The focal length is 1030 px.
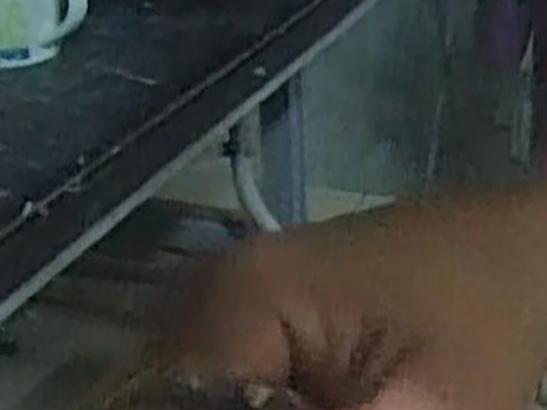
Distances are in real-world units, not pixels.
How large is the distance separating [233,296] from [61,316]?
0.931 ft

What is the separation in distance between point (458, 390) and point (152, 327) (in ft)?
4.97

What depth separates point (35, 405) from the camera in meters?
1.62

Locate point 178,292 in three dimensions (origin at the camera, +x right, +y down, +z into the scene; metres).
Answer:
(-0.149, 0.138, 1.608)

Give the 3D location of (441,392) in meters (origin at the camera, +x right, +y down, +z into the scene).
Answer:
(0.034, 0.037, 0.203)

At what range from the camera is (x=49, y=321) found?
5.386 feet

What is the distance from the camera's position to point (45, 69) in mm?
761

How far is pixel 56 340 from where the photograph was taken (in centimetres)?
164.8

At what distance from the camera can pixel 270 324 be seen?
63.31 inches

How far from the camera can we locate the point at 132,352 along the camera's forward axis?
1702 mm

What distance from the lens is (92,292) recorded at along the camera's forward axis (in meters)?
1.65

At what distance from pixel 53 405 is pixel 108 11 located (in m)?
0.96

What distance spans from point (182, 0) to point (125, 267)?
0.64 metres

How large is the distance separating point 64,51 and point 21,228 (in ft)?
0.84

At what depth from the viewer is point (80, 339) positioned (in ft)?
5.45

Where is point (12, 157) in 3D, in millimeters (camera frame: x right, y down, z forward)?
(-152, -28, 600)

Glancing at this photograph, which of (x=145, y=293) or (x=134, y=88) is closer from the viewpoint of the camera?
(x=134, y=88)

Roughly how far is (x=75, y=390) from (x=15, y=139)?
1115mm

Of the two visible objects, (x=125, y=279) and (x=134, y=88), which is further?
(x=125, y=279)

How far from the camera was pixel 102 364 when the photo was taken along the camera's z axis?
1.69m
